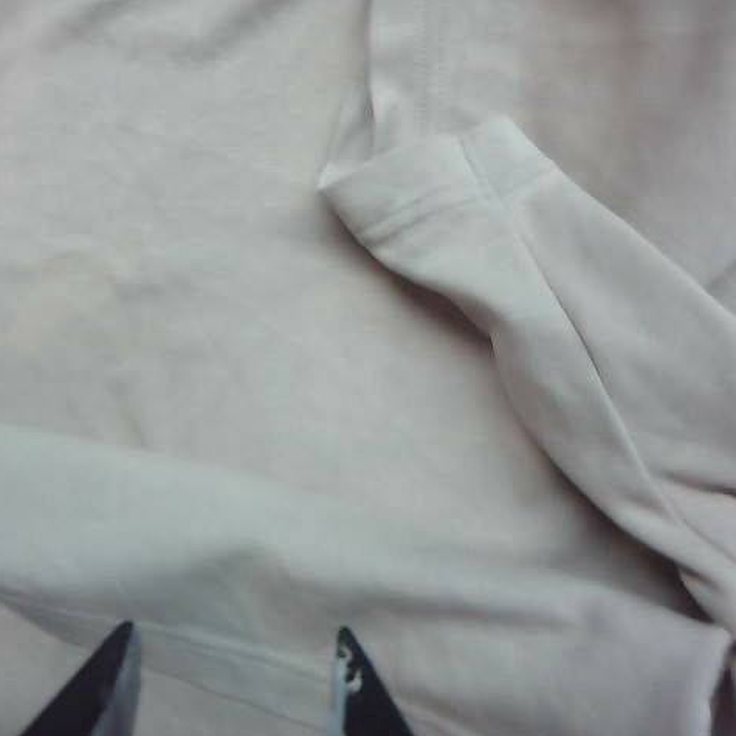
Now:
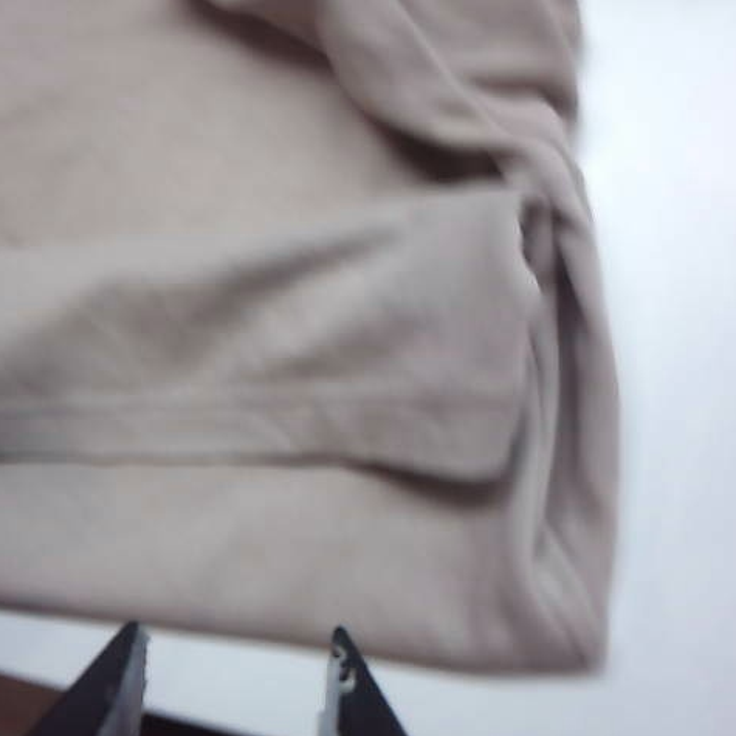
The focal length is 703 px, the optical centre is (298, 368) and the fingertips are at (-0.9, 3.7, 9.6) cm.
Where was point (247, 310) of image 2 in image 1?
[384, 619]
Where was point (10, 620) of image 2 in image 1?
out of view
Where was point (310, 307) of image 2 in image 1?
[456, 653]
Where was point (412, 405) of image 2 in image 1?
out of view
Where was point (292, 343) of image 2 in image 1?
[430, 676]
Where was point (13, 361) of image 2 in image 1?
[135, 590]
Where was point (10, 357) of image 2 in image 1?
[133, 586]
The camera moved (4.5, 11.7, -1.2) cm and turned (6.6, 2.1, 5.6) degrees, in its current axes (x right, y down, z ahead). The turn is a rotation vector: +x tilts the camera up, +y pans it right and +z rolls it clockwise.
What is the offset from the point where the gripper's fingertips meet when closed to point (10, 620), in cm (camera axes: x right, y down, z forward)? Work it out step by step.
Same point in image 1: out of view, so can't triangulate
Estimated depth ≈ 27.8 cm
Right of the camera = (x − centre x) × depth ÷ focal length = (10 − 298) × 27.8 ÷ 703 = -11.4 cm
Down from the camera = (y − centre y) × depth ÷ focal length = (620 − 368) × 27.8 ÷ 703 = 10.0 cm
Offset = (right, down, depth) − fingertips = (-11.4, 10.0, 27.8) − (-0.9, 3.7, 9.6) = (-10.5, 6.3, 18.2) cm
Between the fingers? no
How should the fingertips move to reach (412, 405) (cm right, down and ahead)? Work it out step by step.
Same point in image 1: out of view, so can't triangulate
Estimated depth ≈ 20.1 cm
Right of the camera = (x − centre x) × depth ÷ focal length = (412 − 298) × 20.1 ÷ 703 = 3.3 cm
Down from the camera = (y − centre y) × depth ÷ focal length = (405 − 368) × 20.1 ÷ 703 = 1.1 cm
Offset = (right, down, depth) − fingertips = (3.3, 1.1, 20.1) − (-0.9, 3.7, 9.6) = (4.2, -2.6, 10.5) cm
Between the fingers? no
